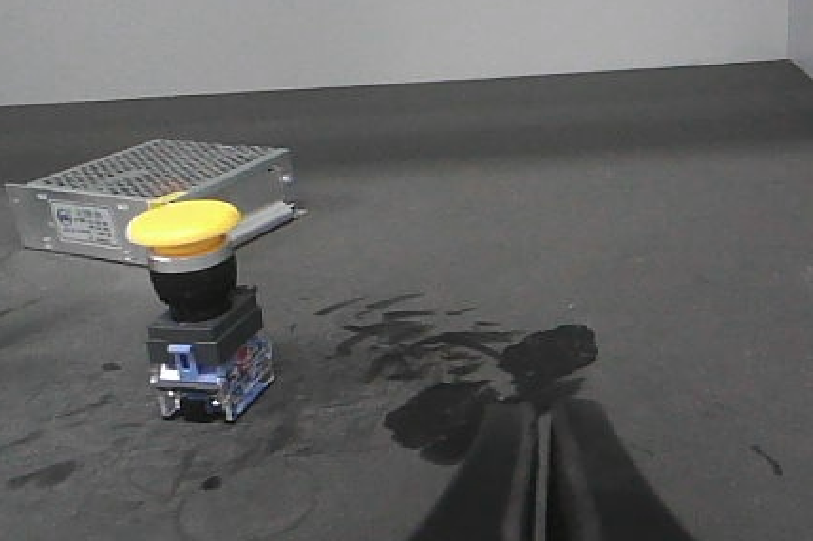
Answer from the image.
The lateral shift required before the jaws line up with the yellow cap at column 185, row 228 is 12.1 cm left.
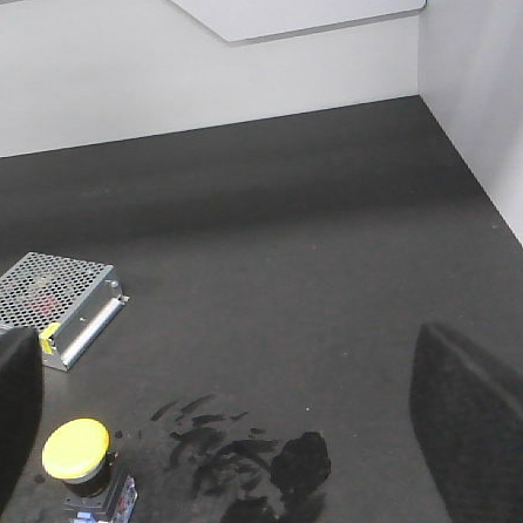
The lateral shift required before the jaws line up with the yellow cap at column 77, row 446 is 8.6 cm left.
